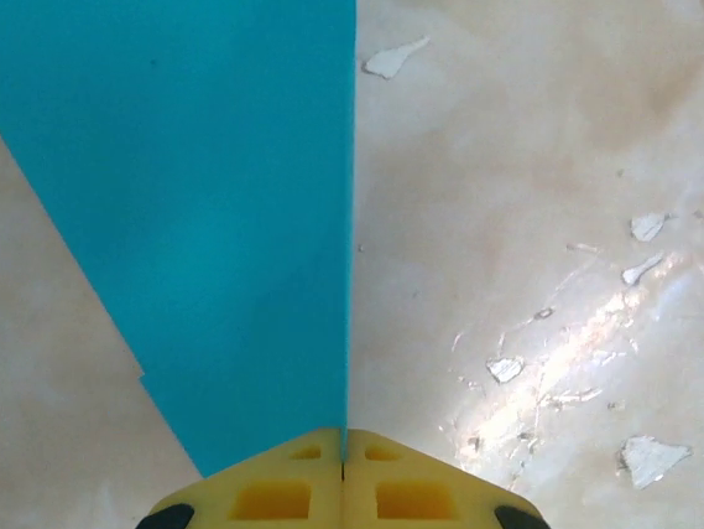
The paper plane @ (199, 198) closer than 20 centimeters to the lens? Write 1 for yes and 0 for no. 1
